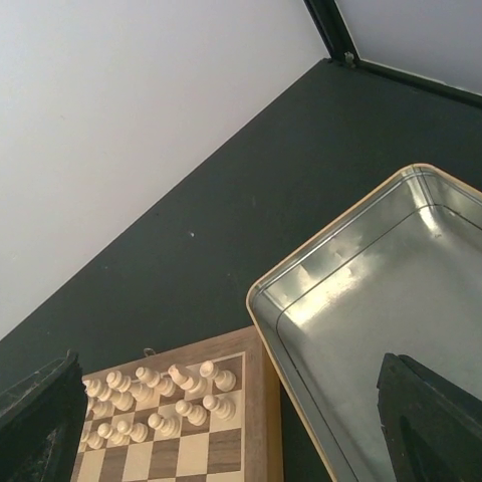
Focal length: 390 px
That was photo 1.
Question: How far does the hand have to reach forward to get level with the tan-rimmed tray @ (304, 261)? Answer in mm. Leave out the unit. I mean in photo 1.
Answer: 224

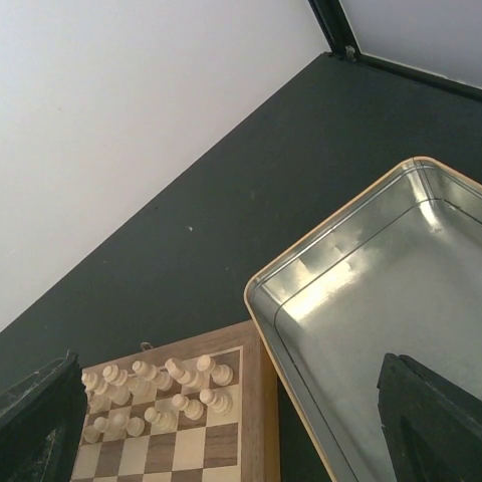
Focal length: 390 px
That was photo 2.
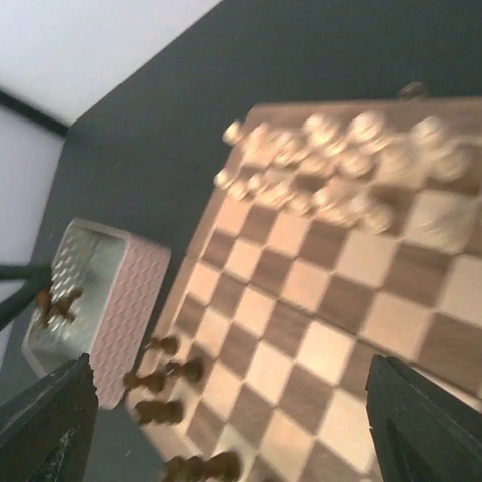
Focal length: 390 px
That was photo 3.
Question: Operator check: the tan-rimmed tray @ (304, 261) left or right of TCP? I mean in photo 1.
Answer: right

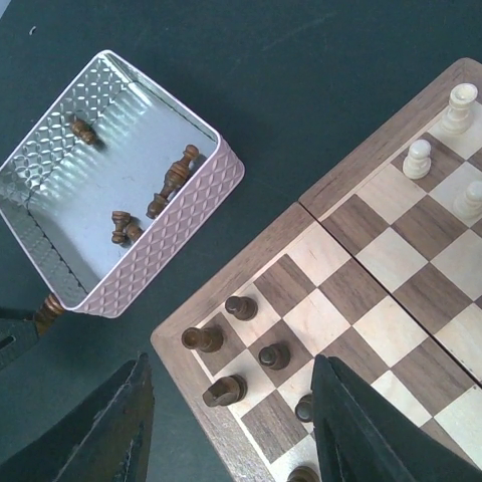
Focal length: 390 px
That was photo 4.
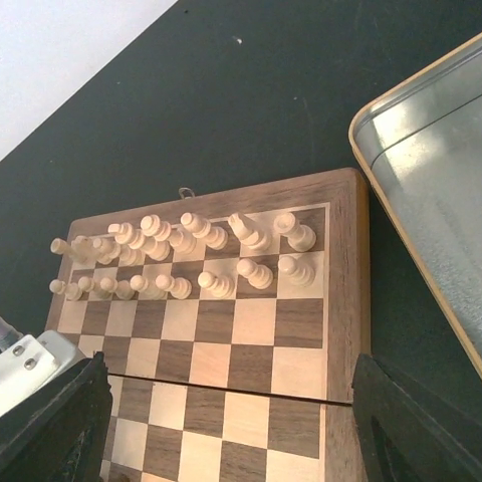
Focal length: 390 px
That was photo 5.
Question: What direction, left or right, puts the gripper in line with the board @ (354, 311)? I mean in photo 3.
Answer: right

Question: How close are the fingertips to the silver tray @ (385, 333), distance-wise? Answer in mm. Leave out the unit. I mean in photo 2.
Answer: 239

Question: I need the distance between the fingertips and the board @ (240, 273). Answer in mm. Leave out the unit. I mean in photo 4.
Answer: 174

